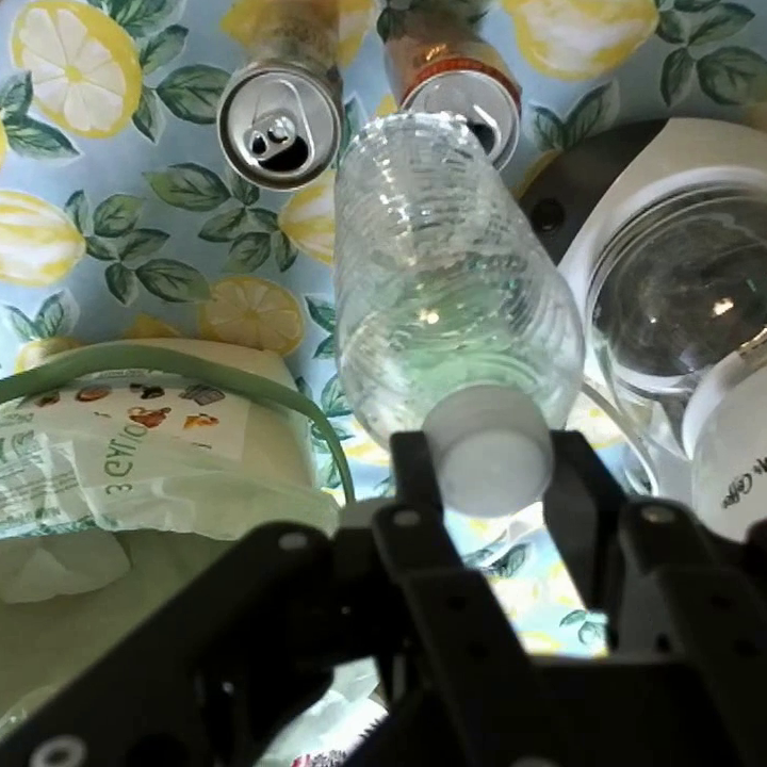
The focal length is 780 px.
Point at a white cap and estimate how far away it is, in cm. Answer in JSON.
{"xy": [486, 429], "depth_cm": 16.2}
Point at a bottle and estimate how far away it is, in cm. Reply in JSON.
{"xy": [457, 315], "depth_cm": 19.0}
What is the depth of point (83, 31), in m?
0.459
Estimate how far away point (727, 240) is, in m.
0.442
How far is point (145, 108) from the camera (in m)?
0.484
